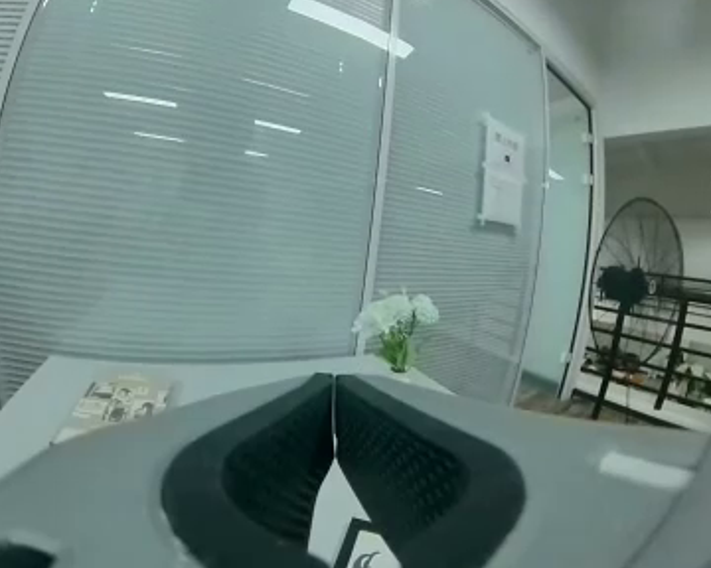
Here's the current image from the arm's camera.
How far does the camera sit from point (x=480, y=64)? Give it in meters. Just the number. 1.053
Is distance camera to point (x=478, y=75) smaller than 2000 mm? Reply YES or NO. YES.
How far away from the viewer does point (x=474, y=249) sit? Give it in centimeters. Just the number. 120.9
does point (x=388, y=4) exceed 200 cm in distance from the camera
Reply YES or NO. NO.
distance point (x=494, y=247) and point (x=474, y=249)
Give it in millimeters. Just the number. 145
